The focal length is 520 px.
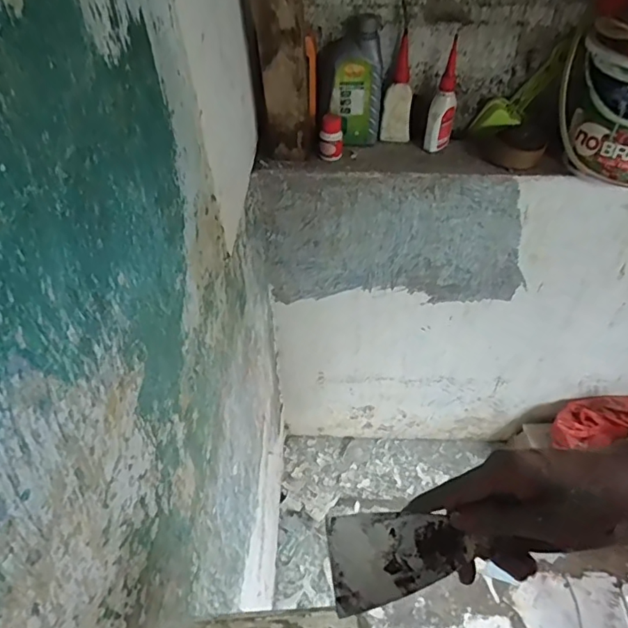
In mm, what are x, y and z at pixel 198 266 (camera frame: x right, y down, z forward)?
(-136, -56, 615)

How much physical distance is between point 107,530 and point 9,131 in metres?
0.28

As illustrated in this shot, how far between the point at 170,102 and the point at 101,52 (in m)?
0.14

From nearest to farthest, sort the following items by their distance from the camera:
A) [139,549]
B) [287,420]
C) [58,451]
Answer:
1. [58,451]
2. [139,549]
3. [287,420]

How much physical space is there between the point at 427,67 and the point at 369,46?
0.397 feet

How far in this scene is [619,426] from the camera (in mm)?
1305

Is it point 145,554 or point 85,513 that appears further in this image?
point 145,554

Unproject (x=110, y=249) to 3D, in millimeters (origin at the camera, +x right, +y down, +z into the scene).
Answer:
(-150, -47, 388)

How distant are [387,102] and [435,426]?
3.093 feet

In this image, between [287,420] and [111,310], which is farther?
[287,420]

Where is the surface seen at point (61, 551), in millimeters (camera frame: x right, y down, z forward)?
(-158, 148, 324)

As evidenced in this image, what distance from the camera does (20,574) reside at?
28.3 centimetres

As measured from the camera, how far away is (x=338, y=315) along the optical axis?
119.3 cm

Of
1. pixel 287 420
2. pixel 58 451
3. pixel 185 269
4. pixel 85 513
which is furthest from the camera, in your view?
pixel 287 420

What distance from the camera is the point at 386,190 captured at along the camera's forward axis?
0.94 metres

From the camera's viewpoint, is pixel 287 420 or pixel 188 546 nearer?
pixel 188 546

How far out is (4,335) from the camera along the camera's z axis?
0.27 metres

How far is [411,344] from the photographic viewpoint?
1258mm

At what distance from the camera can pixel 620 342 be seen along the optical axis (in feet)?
4.04

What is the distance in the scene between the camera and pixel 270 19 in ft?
2.50

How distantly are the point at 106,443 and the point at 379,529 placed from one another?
0.20m

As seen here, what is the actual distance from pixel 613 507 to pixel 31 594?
1.114 feet

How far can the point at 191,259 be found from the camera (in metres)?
0.59
